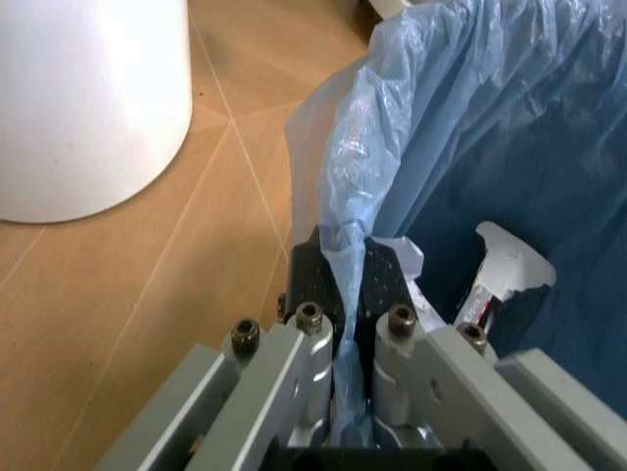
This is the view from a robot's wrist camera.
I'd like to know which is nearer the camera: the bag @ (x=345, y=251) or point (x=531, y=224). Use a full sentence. Between the bag @ (x=345, y=251) and point (x=531, y=224), the lens is nearest to the bag @ (x=345, y=251).
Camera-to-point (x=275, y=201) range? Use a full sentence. In camera coordinates, point (x=275, y=201) has a depth of 476 millimeters.
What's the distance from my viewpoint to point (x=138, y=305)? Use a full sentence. The camera is separated from point (x=138, y=305) by 375 millimeters.
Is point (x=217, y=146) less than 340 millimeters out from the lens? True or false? false
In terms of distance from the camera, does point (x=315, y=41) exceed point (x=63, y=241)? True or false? true
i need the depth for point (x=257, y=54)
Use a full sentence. Seen from the camera, point (x=257, y=54) lies at a depth of 597 millimeters.
